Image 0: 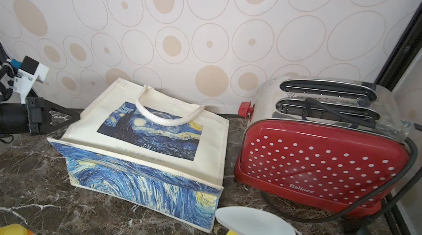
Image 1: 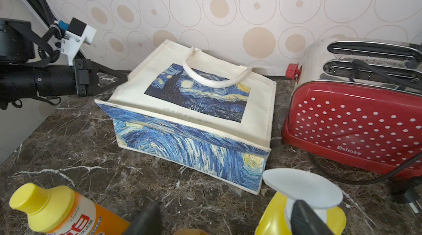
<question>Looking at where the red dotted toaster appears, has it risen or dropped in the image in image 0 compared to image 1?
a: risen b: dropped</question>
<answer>b</answer>
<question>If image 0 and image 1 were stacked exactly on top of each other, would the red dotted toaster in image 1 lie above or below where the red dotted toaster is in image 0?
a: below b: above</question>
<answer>b</answer>
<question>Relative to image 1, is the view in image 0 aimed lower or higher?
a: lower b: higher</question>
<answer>b</answer>
